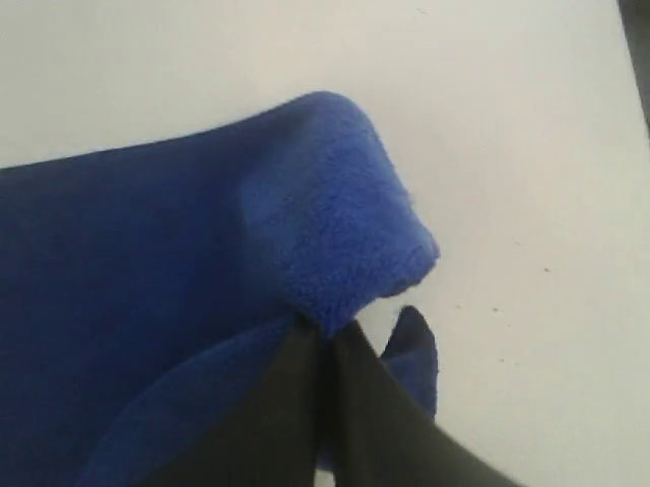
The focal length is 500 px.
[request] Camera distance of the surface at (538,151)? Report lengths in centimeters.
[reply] Approx. 27.3 centimeters
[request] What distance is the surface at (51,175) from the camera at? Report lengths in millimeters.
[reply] Approx. 251 millimeters
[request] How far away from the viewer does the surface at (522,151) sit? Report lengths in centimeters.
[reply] Approx. 27.2 centimeters
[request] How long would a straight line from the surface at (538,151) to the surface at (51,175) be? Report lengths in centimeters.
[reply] Approx. 25.3 centimeters
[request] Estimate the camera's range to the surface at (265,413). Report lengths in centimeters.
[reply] Approx. 7.6 centimeters
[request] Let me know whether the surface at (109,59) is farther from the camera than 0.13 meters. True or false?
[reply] True
